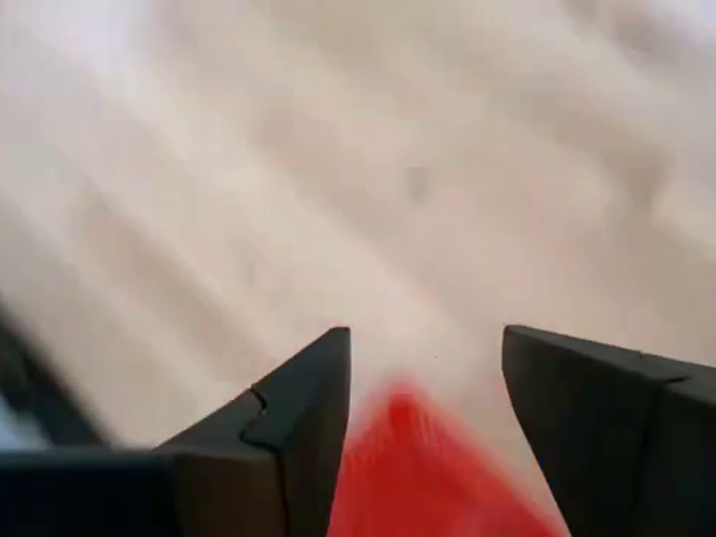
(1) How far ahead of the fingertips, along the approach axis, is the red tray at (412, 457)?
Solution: 12.6 cm.
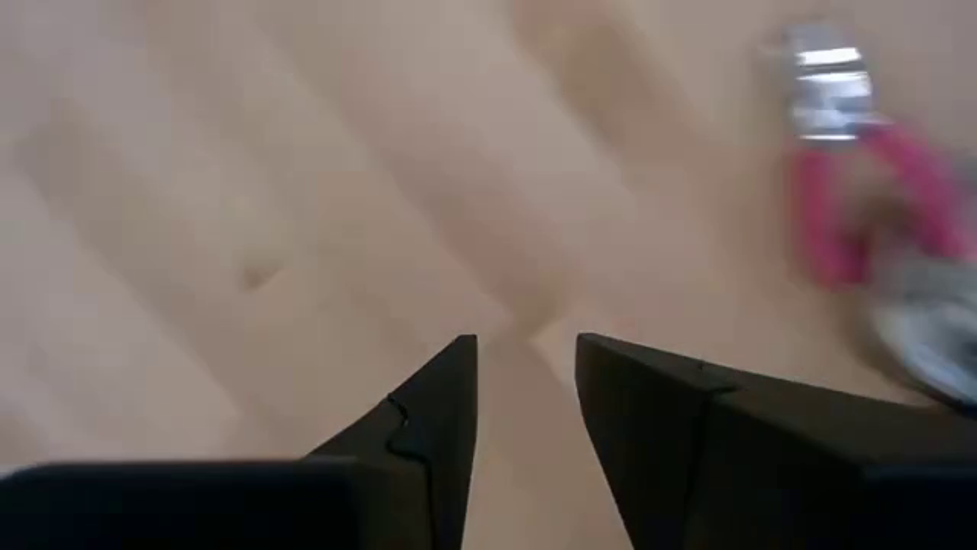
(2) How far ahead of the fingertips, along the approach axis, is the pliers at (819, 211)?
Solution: 17.3 cm.
